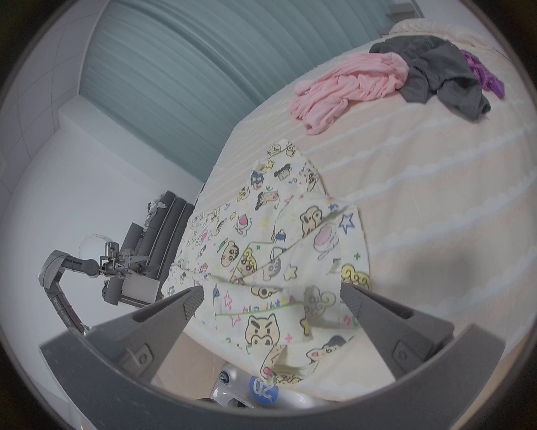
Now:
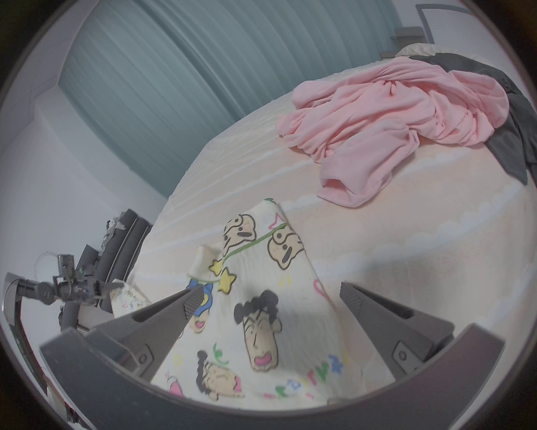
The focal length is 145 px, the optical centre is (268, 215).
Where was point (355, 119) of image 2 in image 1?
[317, 100]
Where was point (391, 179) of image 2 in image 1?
[334, 121]
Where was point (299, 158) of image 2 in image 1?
[300, 122]
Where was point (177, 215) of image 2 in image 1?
[228, 169]
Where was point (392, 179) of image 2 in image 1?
[335, 121]
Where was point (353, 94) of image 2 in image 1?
[318, 88]
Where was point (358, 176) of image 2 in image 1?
[314, 121]
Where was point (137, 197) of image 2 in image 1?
[174, 181]
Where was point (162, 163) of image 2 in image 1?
[194, 149]
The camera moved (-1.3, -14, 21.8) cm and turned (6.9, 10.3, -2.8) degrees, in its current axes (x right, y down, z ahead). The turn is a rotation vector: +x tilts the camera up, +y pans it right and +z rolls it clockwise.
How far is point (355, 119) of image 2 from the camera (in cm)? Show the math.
Match in image 1: (317, 100)
Lens distortion: too large to triangulate
Estimated depth ≈ 11.9 cm
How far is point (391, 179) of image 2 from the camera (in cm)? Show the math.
Match in image 1: (334, 121)
Lens distortion: too large to triangulate
Estimated depth ≈ 11.5 cm
